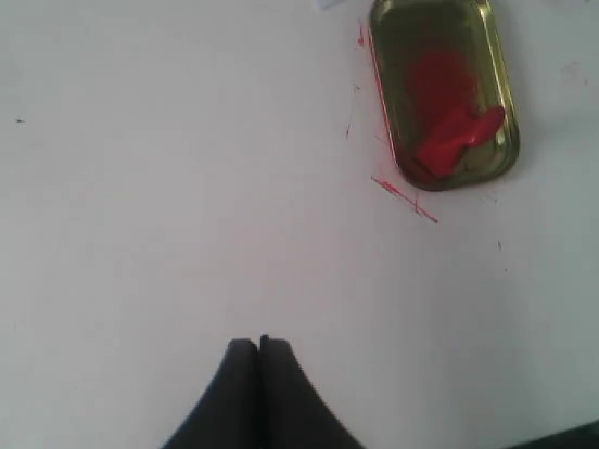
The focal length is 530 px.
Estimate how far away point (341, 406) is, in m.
0.316
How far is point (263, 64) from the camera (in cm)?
32.9
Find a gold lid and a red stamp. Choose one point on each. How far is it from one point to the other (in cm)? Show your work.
Gold lid: pixel (404, 55), depth: about 33.8 cm
Red stamp: pixel (458, 135), depth: about 30.9 cm
Difference in the image plane: about 6.0 cm
Depth difference = 33.8 - 30.9 = 2.9 cm
Straight-line distance = sqrt(difference in the image plane^2 + depth difference^2) = sqrt(6.0^2 + 2.9^2) = 6.7 cm
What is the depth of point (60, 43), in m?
0.313
